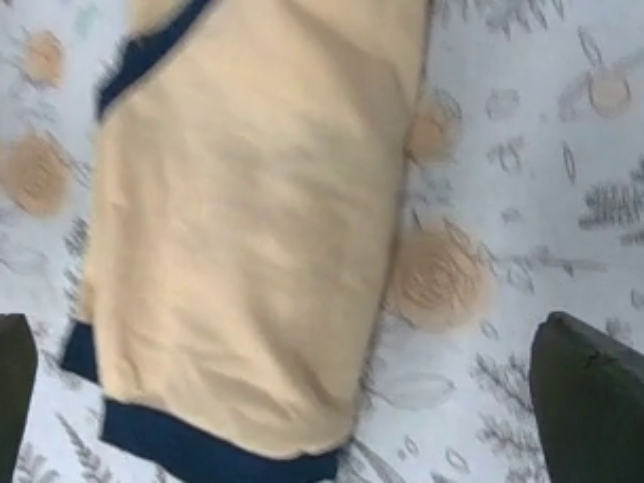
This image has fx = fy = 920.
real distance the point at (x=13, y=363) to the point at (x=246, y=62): 11.5 centimetres.
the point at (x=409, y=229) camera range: 24.3 centimetres.
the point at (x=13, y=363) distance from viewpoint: 13.9 centimetres.
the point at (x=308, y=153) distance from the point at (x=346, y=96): 1.7 centimetres.
